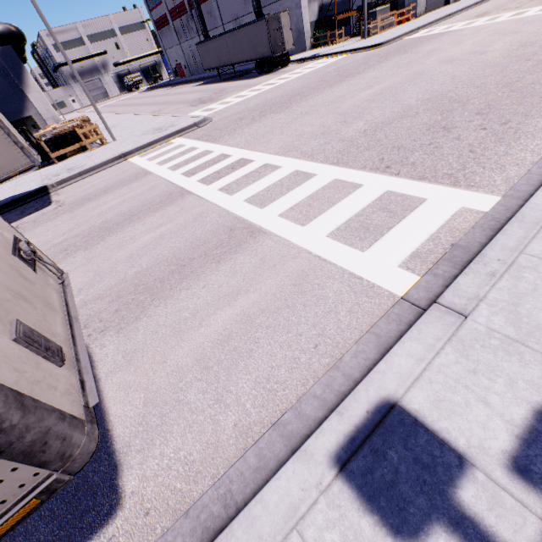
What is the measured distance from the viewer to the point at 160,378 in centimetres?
354

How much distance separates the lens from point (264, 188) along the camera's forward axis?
7102mm

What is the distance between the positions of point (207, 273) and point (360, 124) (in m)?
7.51

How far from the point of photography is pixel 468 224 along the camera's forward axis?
427cm

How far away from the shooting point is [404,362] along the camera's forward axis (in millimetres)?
2652

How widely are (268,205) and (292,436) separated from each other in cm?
489

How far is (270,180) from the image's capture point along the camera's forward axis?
737 centimetres

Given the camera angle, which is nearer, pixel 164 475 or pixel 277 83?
pixel 164 475

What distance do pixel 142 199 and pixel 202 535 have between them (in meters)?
8.65

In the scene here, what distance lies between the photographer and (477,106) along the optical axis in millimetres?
7723

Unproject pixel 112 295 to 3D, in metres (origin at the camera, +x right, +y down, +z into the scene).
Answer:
(-3.03, 0.48, 5.18)

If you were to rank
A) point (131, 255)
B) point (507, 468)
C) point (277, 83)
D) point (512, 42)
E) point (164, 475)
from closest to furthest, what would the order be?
point (507, 468)
point (164, 475)
point (131, 255)
point (512, 42)
point (277, 83)

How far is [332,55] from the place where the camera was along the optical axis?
2397cm

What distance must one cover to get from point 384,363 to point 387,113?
30.7 feet

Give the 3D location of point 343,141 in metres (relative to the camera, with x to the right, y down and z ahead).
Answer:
(2.19, -3.91, 8.20)

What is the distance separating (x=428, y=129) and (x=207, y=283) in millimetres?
7191

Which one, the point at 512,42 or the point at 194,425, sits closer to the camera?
the point at 194,425

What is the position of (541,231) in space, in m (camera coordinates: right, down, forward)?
(3.47, -0.50, 3.47)

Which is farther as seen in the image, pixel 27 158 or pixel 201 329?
pixel 27 158

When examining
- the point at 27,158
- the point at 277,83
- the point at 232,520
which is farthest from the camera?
the point at 277,83

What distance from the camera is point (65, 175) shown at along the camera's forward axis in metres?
12.9

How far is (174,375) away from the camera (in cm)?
353

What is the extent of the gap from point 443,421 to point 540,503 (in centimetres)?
65
